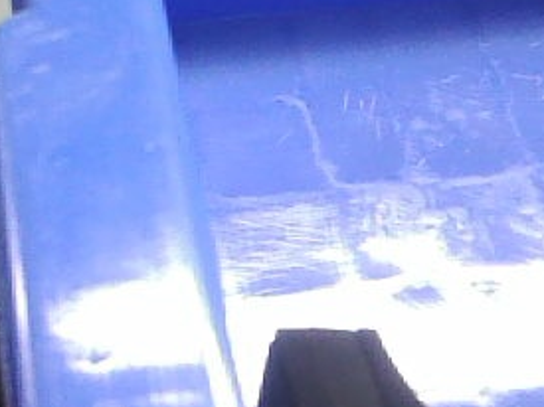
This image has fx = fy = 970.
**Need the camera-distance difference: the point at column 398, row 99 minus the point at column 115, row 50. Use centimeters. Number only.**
20

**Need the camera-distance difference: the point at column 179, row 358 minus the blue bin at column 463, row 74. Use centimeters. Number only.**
-21

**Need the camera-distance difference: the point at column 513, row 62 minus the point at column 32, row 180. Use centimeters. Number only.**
21

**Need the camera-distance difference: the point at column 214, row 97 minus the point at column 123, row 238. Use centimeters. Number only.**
18

